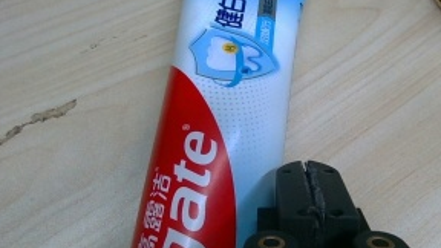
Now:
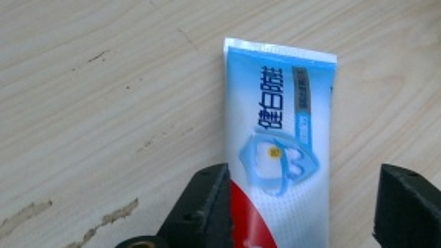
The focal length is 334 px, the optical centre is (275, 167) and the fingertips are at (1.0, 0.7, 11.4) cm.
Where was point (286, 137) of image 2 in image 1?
[245, 36]
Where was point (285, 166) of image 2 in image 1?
[240, 61]
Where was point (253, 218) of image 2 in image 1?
[197, 103]
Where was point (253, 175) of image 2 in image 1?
[202, 65]
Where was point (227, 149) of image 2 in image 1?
[177, 41]
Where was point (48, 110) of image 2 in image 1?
out of view
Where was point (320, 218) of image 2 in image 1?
[275, 115]
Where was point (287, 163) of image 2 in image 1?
[242, 58]
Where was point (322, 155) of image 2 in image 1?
[283, 59]
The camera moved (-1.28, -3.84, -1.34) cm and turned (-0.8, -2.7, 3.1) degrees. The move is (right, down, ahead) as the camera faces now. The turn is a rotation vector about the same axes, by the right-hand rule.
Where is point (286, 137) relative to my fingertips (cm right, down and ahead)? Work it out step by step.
In image 1: (245, 36)
Lens distortion: small
Without the rotation = (245, 36) rotated by (0.8, 2.7, -3.1) degrees = (254, 32)
Shift in y = 32 - 137 = -105 px
Pixels from centre = 32 - 167 = -135 px
Depth = (focal length × move down - pixels from centre × move ahead) / shift = (334 × (-3.84) - (-135) × (-1.34)) / (-105) = (-1282.56 - 180.9) / (-105) = -1463.46 / (-105) = 13.9 cm
Right of the camera = (x - centre x) × depth / focal length = (286 - 275) × 13.9 / 334 = 0.5 cm
Down from the camera = (y - centre y) × depth / focal length = (137 - 167) × 13.9 / 334 = -1.2 cm
From the fingertips = (right, down, depth) - fingertips = (0.5, -1.2, 13.9) - (1.0, 0.7, 11.4) = (-0.5, -1.9, 2.5) cm
Between the fingers? no
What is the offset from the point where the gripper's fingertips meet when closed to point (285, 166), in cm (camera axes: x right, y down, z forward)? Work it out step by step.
In image 1: (240, 61)
Lens distortion: small
Without the rotation = (240, 61) rotated by (0.8, 2.7, -3.1) degrees = (250, 58)
Shift in y = 58 - 166 = -108 px
Pixels from centre = 58 - 167 = -109 px
Depth = (focal length × move down - pixels from centre × move ahead) / shift = (334 × (-3.84) - (-109) × (-1.34)) / (-108) = (-1282.56 - 146.06) / (-108) = -1428.62 / (-108) = 13.2 cm
Right of the camera = (x - centre x) × depth / focal length = (285 - 275) × 13.2 / 334 = 0.4 cm
Down from the camera = (y - centre y) × depth / focal length = (166 - 167) × 13.2 / 334 = 0.0 cm
From the fingertips = (right, down, depth) - fingertips = (0.4, 0.0, 13.2) - (1.0, 0.7, 11.4) = (-0.6, -0.7, 1.8) cm
Between the fingers? no
